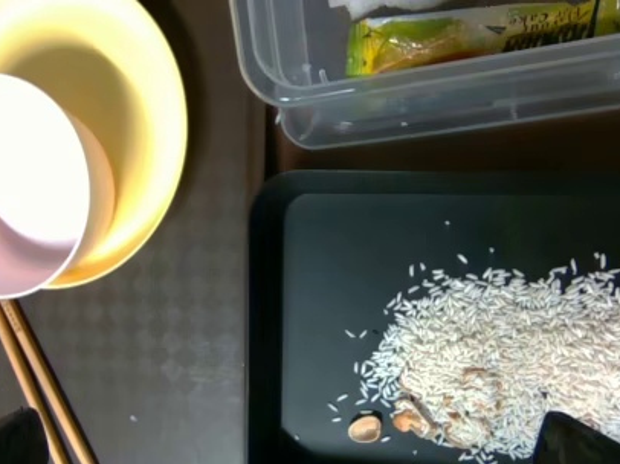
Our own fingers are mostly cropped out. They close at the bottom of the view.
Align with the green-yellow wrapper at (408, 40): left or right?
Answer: Right.
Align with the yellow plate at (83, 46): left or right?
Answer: Left.
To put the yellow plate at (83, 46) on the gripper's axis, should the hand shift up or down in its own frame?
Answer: Up.
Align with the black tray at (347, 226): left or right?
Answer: Right.
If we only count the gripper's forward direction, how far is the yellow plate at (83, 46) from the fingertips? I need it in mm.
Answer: 250 mm.
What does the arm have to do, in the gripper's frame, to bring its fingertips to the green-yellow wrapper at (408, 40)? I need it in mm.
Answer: Right 59 mm, then up 74 mm, then forward 193 mm.
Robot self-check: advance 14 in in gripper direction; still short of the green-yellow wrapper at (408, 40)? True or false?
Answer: False.
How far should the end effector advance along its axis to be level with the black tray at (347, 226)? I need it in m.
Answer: 0.189 m.
